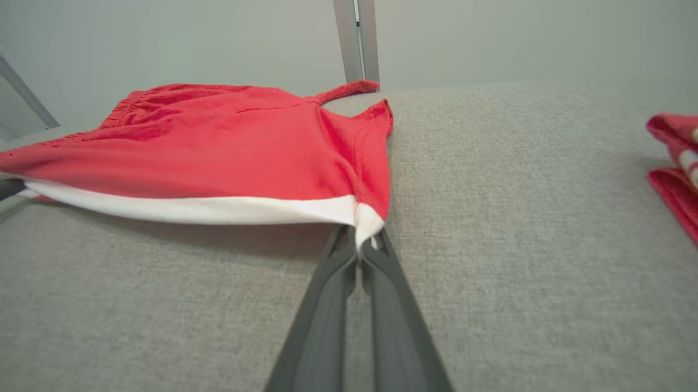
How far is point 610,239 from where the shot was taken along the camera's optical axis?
11.2 centimetres

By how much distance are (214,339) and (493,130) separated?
0.201 m

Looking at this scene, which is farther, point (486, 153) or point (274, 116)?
point (274, 116)

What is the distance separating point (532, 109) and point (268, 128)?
0.203 meters

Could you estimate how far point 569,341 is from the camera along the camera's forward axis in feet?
0.288

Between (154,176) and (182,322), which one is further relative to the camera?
(154,176)

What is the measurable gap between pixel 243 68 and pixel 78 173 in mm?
460

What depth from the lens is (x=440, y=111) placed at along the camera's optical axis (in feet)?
0.721

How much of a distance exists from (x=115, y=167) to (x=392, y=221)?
0.196 m

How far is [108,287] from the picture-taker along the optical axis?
134 mm

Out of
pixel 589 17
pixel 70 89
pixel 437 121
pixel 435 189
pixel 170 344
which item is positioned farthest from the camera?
pixel 70 89

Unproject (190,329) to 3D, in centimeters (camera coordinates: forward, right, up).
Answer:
(10.6, -6.3, -5.5)

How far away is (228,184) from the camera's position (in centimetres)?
15.7

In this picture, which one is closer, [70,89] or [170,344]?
[170,344]

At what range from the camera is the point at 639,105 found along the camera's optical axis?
190mm

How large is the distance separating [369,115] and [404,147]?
0.135ft

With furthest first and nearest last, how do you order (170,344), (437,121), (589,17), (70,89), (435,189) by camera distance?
(70,89), (589,17), (437,121), (435,189), (170,344)

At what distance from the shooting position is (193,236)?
5.93 inches

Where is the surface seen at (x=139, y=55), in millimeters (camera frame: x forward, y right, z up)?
(571, -458, 308)

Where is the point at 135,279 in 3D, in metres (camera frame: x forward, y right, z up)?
(0.135, -0.109, -0.044)

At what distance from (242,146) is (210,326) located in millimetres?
125

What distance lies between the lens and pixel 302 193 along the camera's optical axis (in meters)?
0.146

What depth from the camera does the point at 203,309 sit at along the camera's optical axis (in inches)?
4.44
